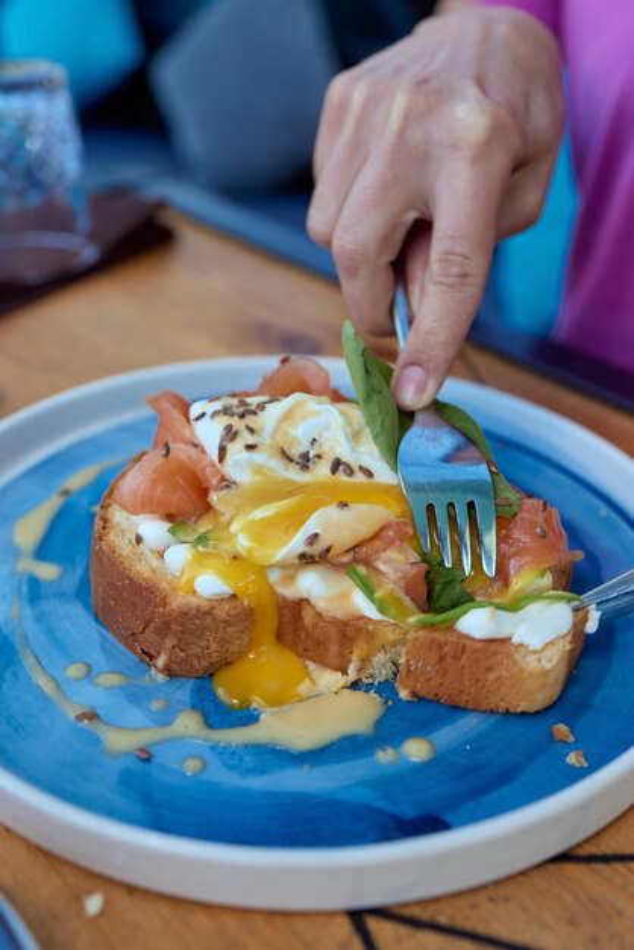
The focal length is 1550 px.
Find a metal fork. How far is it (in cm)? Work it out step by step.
Location: (445, 475)
Edges: (396, 284), (490, 575)
Size in pixels = sqrt((490 - 396)**2 + (575 - 284)**2) = 306 px
True size ~ 8.3 cm
Depth = focal length * true size / size in pixels = 1550 * 8.3 / 306 = 42.0 cm
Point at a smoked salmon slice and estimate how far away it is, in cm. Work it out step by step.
Location: (170, 468)
Edges: (163, 515), (181, 396)
Size in pixels = sqrt((181 - 163)**2 + (515 - 396)**2) = 120 px
True size ~ 3.3 cm
Depth = focal length * true size / size in pixels = 1550 * 3.3 / 120 = 42.6 cm
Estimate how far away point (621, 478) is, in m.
0.47
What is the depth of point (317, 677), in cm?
40.7
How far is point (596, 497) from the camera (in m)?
0.47
